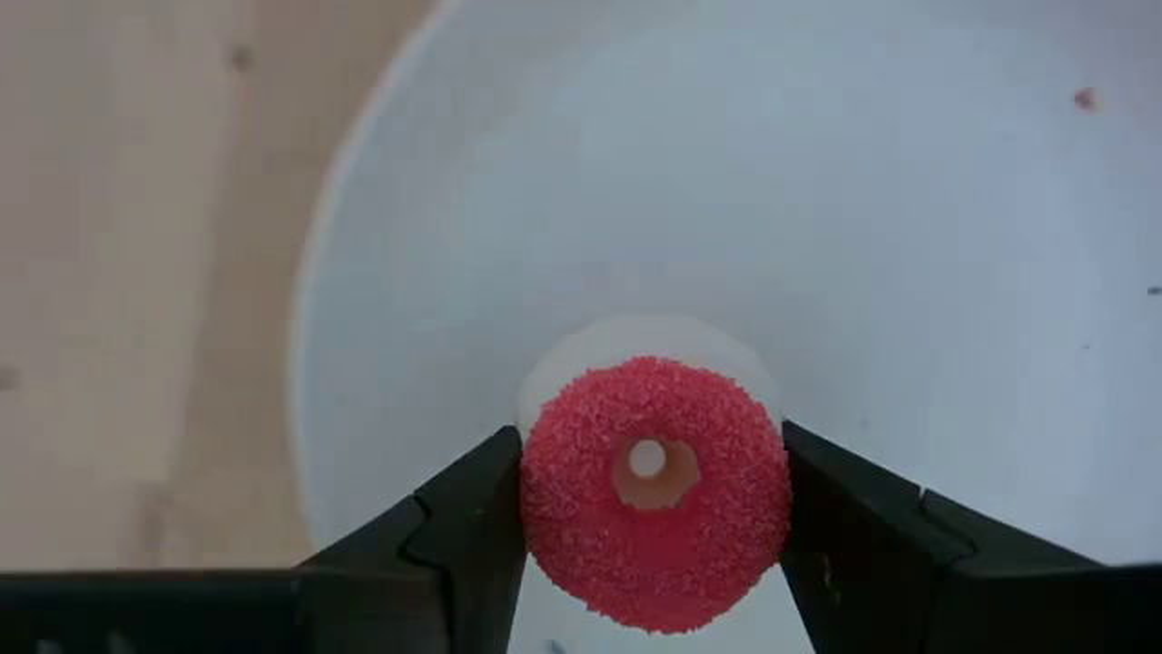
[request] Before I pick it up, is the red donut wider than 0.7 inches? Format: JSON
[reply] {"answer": true}
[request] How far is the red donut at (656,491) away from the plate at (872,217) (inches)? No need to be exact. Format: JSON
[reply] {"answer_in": 3}
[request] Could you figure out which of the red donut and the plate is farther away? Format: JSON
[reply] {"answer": "plate"}
